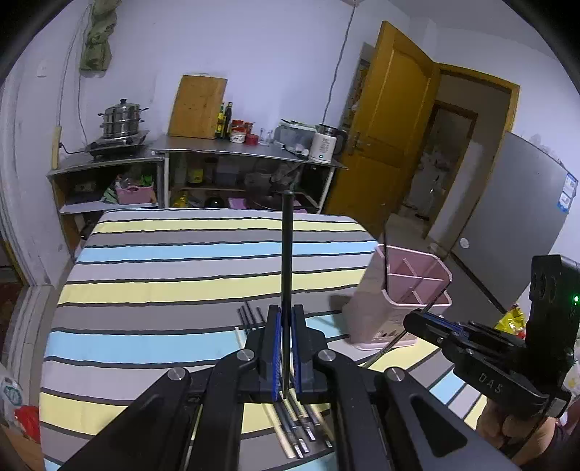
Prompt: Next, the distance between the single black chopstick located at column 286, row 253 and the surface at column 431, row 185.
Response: about 427.0 centimetres

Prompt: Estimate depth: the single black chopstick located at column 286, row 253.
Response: about 9.4 centimetres

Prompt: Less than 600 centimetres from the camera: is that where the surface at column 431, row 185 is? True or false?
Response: true

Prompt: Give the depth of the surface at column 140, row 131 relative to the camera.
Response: about 98.9 centimetres

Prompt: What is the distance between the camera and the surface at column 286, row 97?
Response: about 132.7 centimetres

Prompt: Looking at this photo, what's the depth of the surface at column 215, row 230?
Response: about 48.5 centimetres

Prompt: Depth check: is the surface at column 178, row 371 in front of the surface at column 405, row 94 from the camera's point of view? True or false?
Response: true

